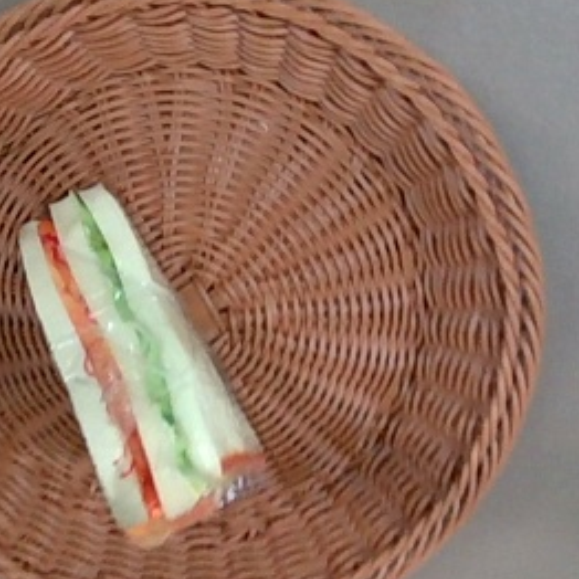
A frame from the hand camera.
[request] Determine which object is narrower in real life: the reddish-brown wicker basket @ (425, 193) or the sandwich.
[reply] The sandwich
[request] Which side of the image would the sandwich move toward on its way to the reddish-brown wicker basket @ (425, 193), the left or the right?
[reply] Right
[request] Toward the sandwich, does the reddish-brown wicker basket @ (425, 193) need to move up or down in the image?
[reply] Down
